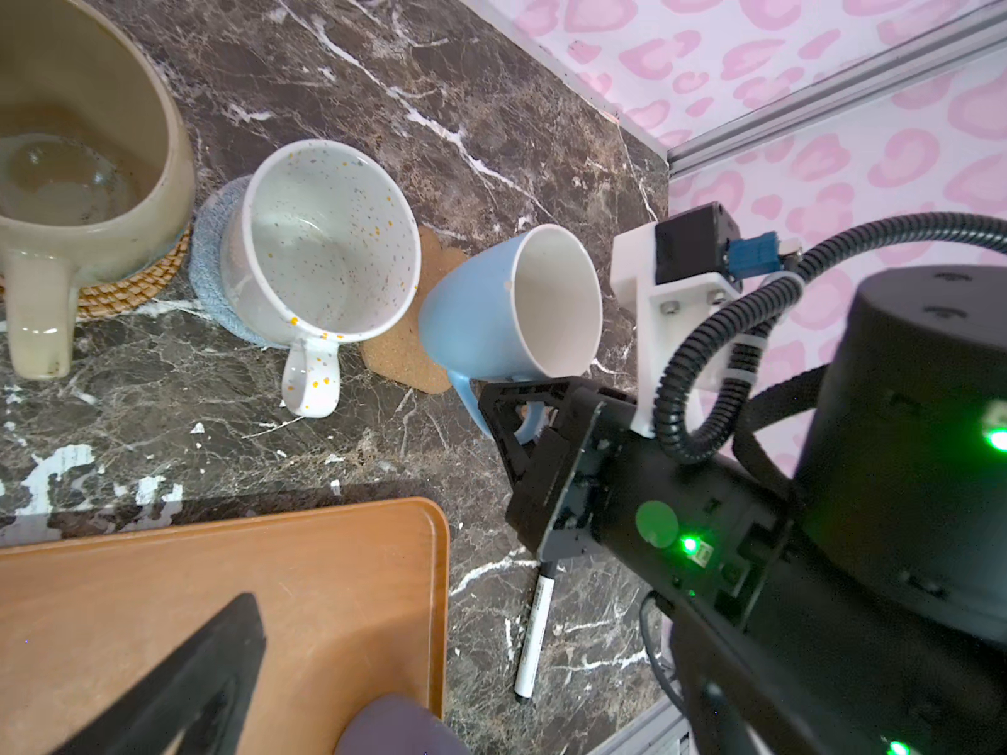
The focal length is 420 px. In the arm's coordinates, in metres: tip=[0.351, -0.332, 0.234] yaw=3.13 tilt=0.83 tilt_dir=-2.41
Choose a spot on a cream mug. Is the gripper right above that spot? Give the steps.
Cream mug: pixel (24, 143)
Where the gripper would land: (235, 482)
Error right in the picture ≈ -0.099 m
Error up in the picture ≈ 0.168 m
Picture right, in the arm's axes = (cos(yaw), sin(yaw)) = (cos(3.13), sin(3.13)) = (-1.000, 0.012)
Picture up, in the arm's axes = (-sin(yaw), cos(yaw)) = (-0.012, -1.000)
Move = error right × picture right + error up × picture up = -0.099 × (-1.000, 0.012) + 0.168 × (-0.012, -1.000) = (0.097, -0.169) m
New position = tip + move = (0.351, -0.332) + (0.097, -0.169) = (0.448, -0.501) m
Length of the move = √(0.097² + (-0.169)²) = 0.195 m
Lined up (within 0.02 m)? 0.195 ≥ 0.02, so no
